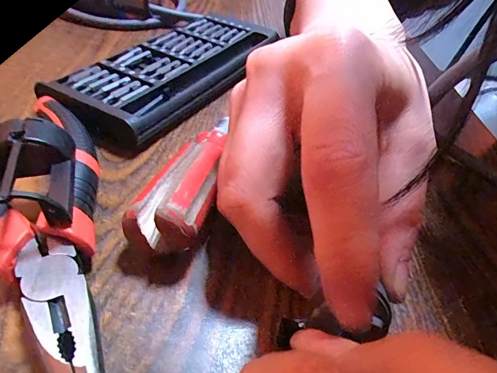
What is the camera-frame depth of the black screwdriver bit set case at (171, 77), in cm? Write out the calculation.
Edges: (74, 114), (278, 33)
Actual span across the view ≈ 13.1 cm
Span in pixels = √((278 − 74)² + (114 − 33)²) = 219 px
Focal length ≈ 380 px
Distance = focal length × actual span / span in pixels = 380 × 13.1 / 219 = 22.7 cm
